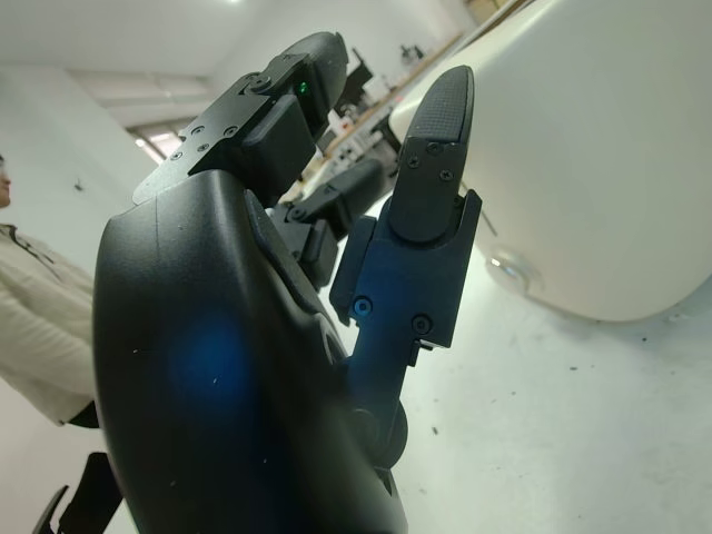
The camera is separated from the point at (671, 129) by 13 cm.
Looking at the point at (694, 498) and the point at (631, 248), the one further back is the point at (631, 248).
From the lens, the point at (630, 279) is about 17 cm away.
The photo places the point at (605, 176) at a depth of 14 cm.
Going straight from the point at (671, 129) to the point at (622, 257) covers 6 cm.
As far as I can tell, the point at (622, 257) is 16 cm from the camera.
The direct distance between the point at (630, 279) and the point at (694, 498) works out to 10 cm.
